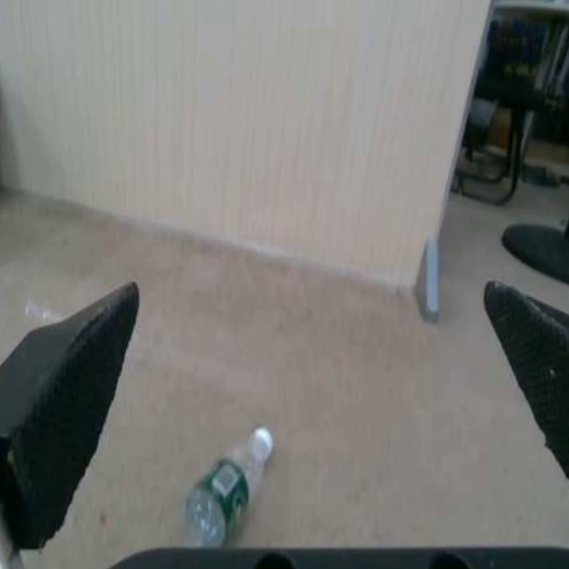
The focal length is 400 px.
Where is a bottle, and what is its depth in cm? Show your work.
Location: (218, 501)
Edges: (208, 473), (252, 498)
Size in the image = sqrt((252 - 208)^2 + (498 - 473)^2) = 51 px
Actual size ≈ 6.0 cm
Distance = focal length * actual size / size in the image = 400 * 6.0 / 51 = 47.1 cm
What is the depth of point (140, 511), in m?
0.492
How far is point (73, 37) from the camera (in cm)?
100.5
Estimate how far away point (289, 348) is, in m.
0.794
